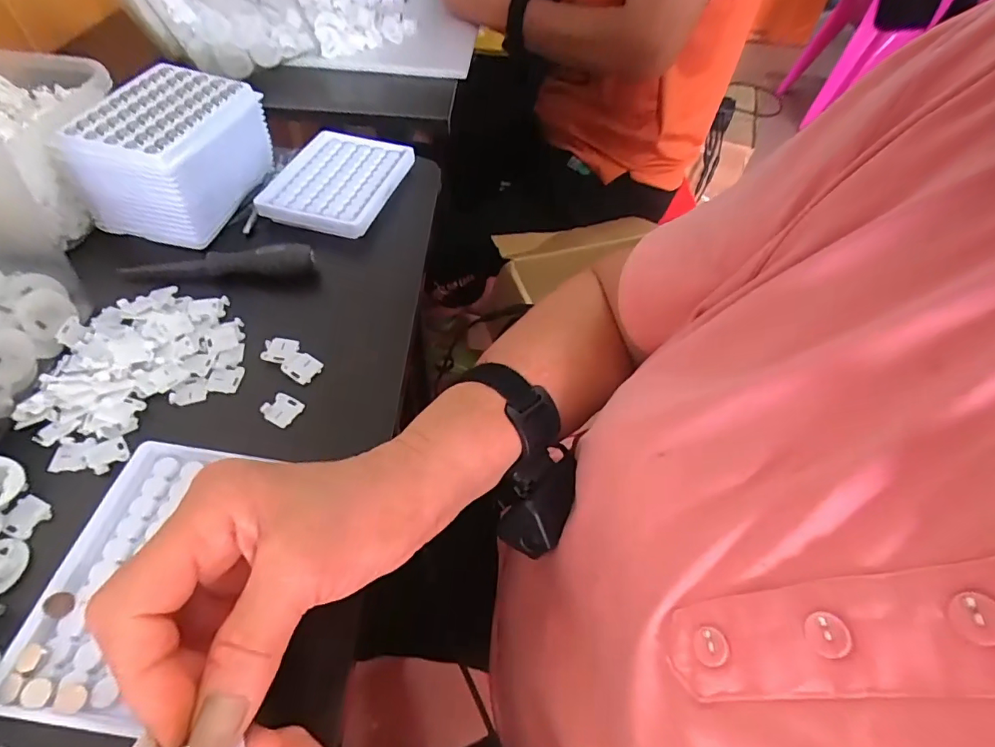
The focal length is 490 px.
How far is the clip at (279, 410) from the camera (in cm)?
31.6
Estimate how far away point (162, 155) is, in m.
0.368
